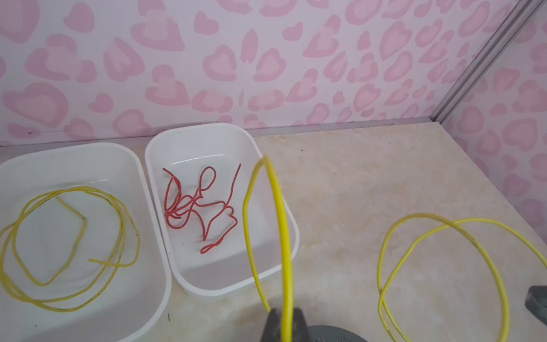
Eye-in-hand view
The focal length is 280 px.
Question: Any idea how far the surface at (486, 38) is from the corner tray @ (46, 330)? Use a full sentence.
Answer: The actual distance between the surface at (486, 38) and the corner tray @ (46, 330) is close to 37 inches.

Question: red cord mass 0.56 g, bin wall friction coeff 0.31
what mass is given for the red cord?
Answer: 0.56 g

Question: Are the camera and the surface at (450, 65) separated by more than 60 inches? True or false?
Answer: false

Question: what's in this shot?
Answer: Two white bins on a beige tabletop, one with a yellow cord and one with a red cord, with more yellow cord in the foreground and heart-patterned walls behind.

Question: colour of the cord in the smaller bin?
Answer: Red

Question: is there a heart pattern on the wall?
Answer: Yes, the wall is covered in hearts.

